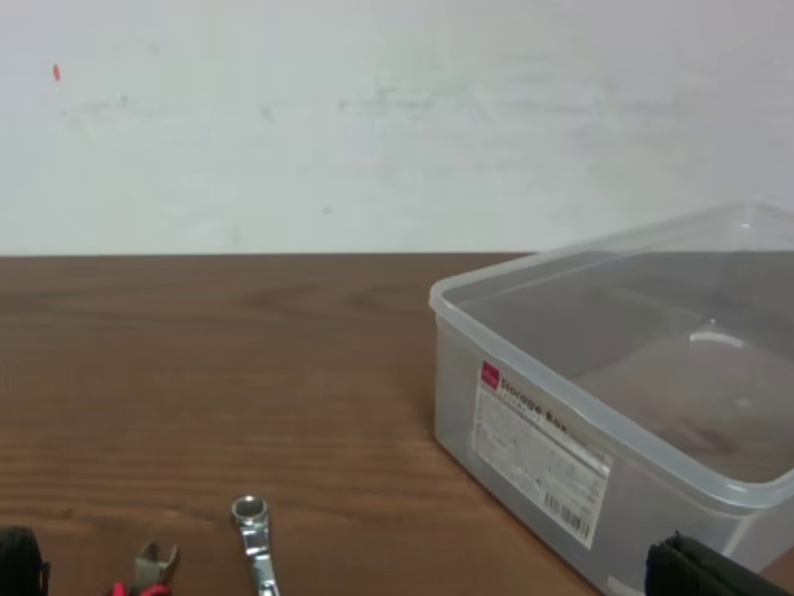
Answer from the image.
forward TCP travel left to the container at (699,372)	0.324m.
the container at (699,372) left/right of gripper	Right.
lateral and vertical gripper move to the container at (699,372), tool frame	0.254m to the right, 0.143m down.
